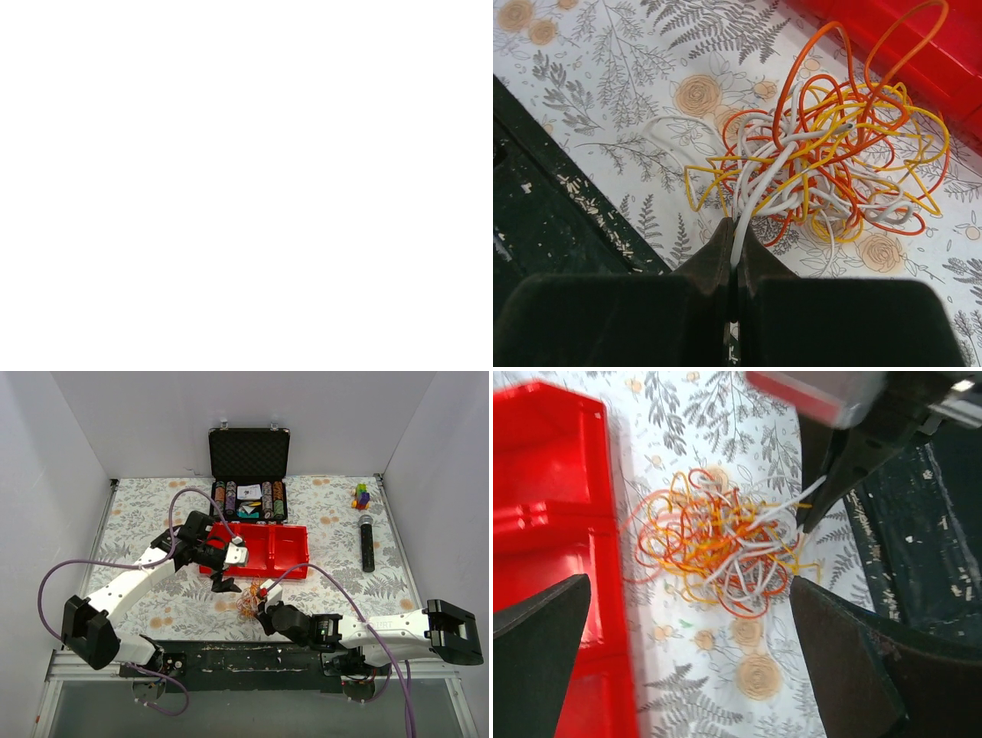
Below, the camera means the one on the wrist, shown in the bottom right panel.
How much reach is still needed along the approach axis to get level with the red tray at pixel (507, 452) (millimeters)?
235 millimeters
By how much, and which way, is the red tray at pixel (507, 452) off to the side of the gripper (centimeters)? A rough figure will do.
Left 21 centimeters
